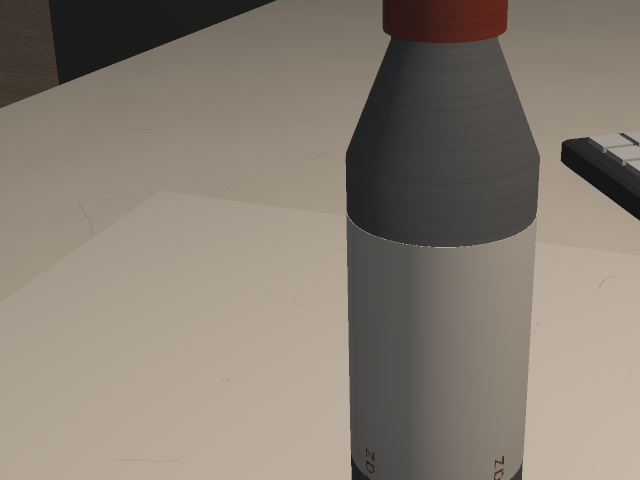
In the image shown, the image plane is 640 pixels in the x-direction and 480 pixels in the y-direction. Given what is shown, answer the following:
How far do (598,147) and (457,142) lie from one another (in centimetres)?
30.6

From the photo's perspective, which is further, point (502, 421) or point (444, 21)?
point (502, 421)

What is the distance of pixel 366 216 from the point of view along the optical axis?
0.28 m

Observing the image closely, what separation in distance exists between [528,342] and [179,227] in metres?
0.25

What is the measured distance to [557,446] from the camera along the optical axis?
13.64 inches

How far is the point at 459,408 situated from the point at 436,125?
0.07 meters

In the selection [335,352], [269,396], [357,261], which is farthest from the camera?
[335,352]

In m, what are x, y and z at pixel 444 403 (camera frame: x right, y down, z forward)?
(0.032, 0.042, 0.287)

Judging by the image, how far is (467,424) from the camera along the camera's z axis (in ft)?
0.95

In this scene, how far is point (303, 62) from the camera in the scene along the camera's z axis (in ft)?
2.54

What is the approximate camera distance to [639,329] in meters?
0.41

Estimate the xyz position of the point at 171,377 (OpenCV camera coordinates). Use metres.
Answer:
(-0.052, 0.048, 0.390)

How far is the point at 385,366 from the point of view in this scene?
11.39 inches

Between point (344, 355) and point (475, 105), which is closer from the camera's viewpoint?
point (475, 105)

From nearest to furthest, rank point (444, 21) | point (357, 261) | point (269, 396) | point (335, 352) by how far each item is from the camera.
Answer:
point (444, 21) → point (357, 261) → point (269, 396) → point (335, 352)

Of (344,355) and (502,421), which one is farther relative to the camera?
(344,355)

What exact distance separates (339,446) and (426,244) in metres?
0.10

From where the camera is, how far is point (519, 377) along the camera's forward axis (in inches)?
11.66

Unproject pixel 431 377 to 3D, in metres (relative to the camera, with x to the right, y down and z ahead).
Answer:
(0.028, 0.035, 0.285)

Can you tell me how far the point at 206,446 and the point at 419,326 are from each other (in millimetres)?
103

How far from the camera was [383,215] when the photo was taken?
10.73 inches

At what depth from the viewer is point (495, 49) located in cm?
26.8

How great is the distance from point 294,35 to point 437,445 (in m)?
0.59
